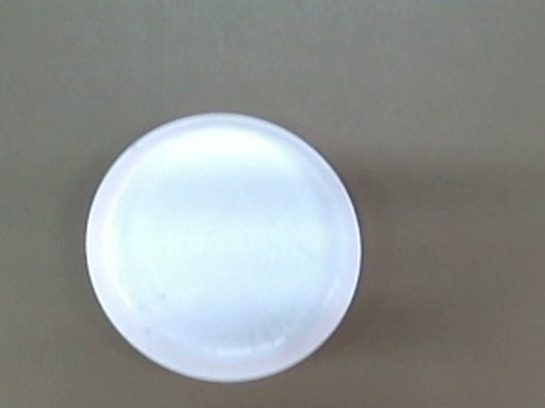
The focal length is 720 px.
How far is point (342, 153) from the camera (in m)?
0.49
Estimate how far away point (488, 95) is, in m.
0.48
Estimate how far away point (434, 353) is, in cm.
53.5
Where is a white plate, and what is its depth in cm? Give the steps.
Location: (223, 240)
Edges: (88, 247), (360, 247)
Span in the image = 360 - 88 = 272 px
True span ≈ 18.4 cm
Depth = focal length * true span / span in the image = 720 * 18.4 / 272 = 48.7 cm
